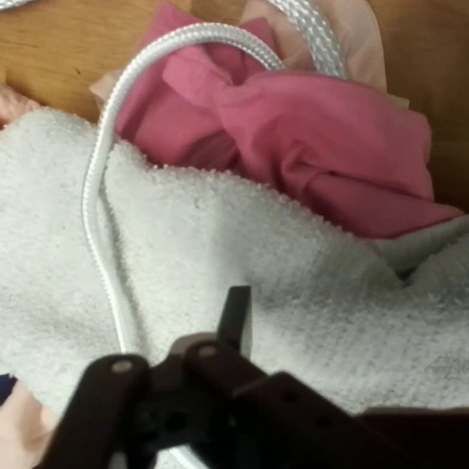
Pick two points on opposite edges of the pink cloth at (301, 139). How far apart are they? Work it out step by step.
Physical span ≈ 11.6 cm
Edge pixels: (137, 81), (431, 185)
Span in the image = √((431 - 137)² + (185 - 81)²) = 312 px
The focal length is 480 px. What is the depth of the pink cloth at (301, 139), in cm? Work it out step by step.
Distance = focal length · physical span / span in the image = 480 · 11.6 / 312 = 17.8 cm
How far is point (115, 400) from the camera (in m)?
0.095
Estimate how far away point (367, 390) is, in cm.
17.3
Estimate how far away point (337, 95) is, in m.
0.159
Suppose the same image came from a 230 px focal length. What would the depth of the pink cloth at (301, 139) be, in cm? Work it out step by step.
Distance = focal length · physical span / span in the image = 230 · 11.6 / 312 = 8.6 cm
